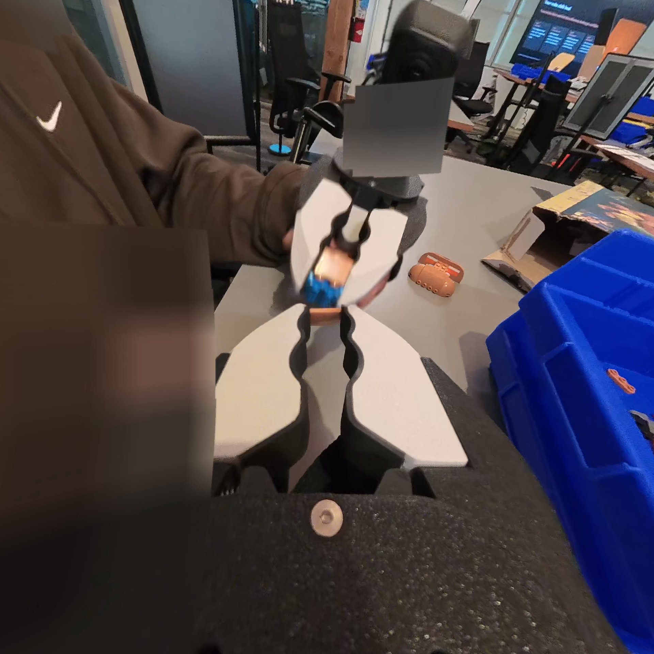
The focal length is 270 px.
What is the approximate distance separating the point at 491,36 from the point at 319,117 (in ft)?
22.823

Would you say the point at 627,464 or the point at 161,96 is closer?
the point at 627,464

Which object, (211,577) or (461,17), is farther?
(461,17)

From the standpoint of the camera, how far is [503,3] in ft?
15.423

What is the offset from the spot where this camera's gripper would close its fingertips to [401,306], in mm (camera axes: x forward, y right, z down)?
(183, 89, -16)

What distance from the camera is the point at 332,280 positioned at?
15.4 cm

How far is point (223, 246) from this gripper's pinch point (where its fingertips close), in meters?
0.240

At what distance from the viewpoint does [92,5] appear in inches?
63.25

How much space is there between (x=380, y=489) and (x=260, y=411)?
0.035m

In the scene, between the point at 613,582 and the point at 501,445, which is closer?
the point at 501,445

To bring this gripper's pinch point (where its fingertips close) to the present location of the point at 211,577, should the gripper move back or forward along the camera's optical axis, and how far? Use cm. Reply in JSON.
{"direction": "back", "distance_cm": 10.2}

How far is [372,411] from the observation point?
75mm

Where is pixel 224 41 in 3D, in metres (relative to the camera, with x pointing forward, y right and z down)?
(0.636, -0.238, -0.661)

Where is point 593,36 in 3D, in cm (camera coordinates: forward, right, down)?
(412.4, 400.1, -436.9)

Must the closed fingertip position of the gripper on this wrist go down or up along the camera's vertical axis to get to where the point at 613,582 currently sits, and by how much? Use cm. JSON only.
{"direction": "down", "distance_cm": 13.3}

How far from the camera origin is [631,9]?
384.7 cm

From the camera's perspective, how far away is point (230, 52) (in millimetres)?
652

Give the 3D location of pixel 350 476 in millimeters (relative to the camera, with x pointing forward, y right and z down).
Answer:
(197, 17, 107)

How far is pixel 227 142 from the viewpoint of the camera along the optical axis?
759 millimetres

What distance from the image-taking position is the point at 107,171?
27.5cm

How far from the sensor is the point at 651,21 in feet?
12.667

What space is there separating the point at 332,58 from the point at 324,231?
3.082 m

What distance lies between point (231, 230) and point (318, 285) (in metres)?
0.214

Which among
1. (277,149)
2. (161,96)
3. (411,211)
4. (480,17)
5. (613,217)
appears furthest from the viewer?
(480,17)

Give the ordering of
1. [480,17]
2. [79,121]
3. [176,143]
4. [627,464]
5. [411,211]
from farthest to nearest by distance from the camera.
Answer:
[480,17] > [176,143] > [79,121] > [411,211] > [627,464]

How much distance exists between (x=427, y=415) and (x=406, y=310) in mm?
262

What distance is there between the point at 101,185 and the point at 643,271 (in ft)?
1.463
